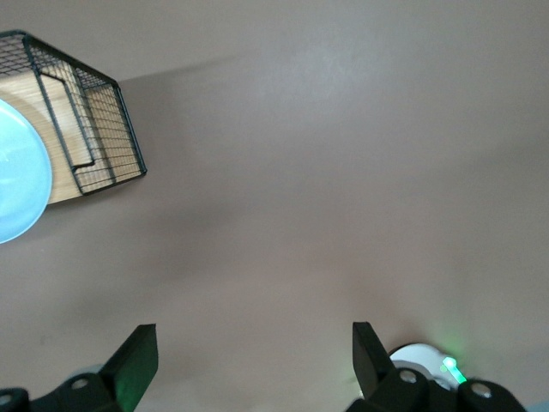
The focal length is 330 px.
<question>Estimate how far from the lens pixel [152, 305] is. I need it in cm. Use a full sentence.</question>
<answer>The distance between the lens and pixel [152, 305] is 62.6 cm.</answer>
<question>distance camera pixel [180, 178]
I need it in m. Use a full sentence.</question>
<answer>Relative to the camera, pixel [180, 178] sits at a depth of 0.583 m.</answer>
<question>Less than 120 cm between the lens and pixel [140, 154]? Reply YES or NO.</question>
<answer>YES</answer>
